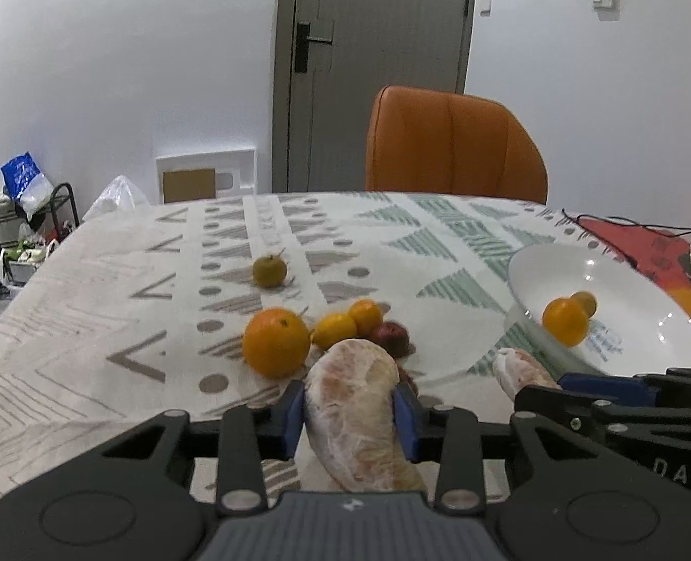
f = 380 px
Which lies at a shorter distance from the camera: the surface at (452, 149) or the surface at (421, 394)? the surface at (421, 394)
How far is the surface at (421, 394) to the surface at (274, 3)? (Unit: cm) 162.4 centimeters
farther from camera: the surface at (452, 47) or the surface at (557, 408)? the surface at (452, 47)
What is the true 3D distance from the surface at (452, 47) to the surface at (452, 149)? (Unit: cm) 107.8 centimeters
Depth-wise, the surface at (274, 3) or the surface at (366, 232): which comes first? the surface at (366, 232)
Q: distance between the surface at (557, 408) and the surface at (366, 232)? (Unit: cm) 28.1 centimeters
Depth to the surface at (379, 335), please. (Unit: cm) 23.5 centimeters
